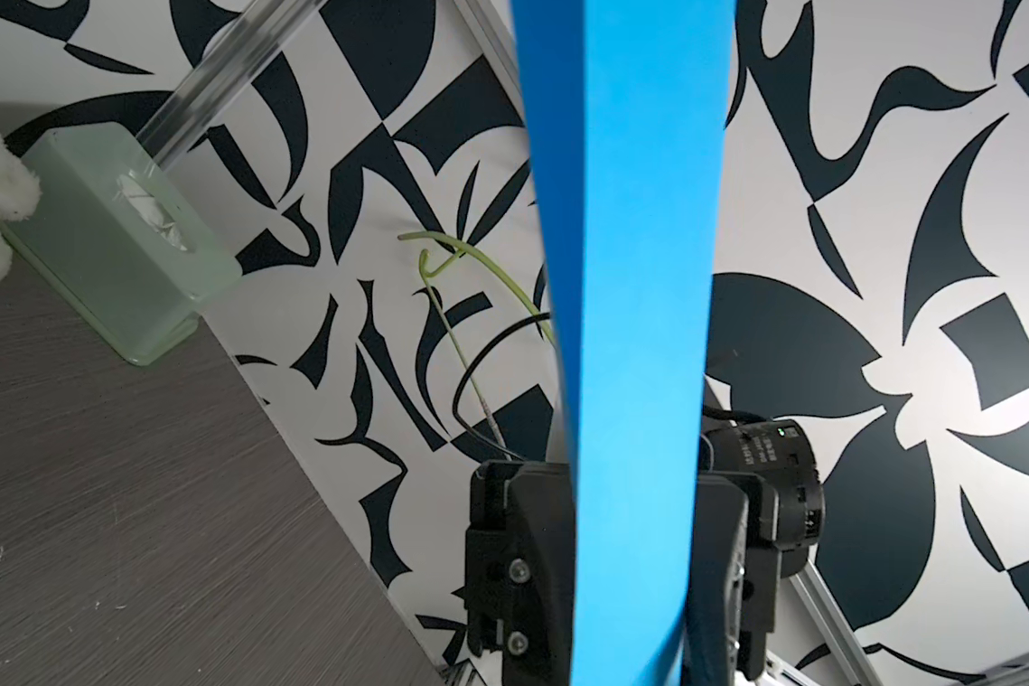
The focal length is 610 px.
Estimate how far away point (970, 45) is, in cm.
55.8
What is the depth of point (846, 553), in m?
0.690
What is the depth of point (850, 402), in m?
0.653
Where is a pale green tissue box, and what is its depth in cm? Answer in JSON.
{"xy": [114, 235], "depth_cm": 56.1}
